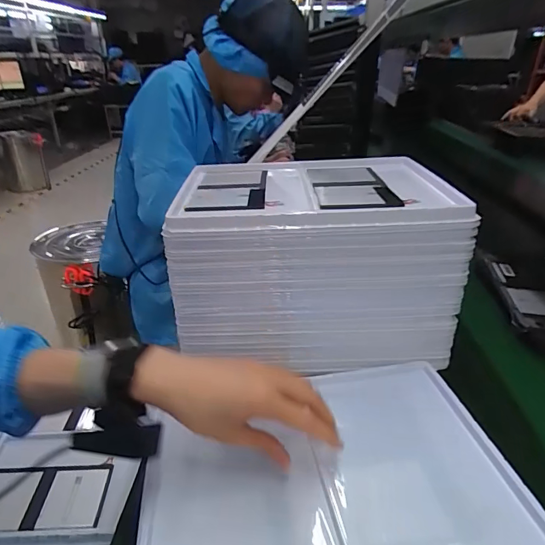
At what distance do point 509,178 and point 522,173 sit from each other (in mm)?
42

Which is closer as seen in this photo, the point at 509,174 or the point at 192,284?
the point at 192,284

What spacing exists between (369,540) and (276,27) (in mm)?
832

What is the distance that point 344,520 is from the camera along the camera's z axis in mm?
338

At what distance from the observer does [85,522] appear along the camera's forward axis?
0.488 m

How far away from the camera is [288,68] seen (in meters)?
0.826

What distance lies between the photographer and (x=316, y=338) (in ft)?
1.618

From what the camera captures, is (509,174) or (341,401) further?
(509,174)

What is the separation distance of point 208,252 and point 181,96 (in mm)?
482

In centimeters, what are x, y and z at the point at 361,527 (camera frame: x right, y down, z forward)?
(7.1, 20.7, 33.3)

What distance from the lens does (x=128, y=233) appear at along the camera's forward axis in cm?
94.3

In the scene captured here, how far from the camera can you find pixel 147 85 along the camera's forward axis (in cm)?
79.0

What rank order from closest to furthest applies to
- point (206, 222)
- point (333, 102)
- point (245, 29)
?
1. point (206, 222)
2. point (245, 29)
3. point (333, 102)

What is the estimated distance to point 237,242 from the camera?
437mm

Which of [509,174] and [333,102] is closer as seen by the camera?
[333,102]

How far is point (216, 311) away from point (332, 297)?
0.432 ft

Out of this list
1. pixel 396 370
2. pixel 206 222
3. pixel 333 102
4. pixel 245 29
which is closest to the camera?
pixel 206 222

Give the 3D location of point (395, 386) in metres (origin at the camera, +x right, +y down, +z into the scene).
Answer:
(0.136, 0.128, 0.470)

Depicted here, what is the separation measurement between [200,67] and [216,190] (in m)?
0.448

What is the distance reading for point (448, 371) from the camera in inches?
19.75

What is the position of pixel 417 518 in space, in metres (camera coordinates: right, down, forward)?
(0.118, 0.202, 0.339)

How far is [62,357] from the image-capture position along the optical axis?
35.9 centimetres

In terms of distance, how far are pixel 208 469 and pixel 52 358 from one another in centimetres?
17.7
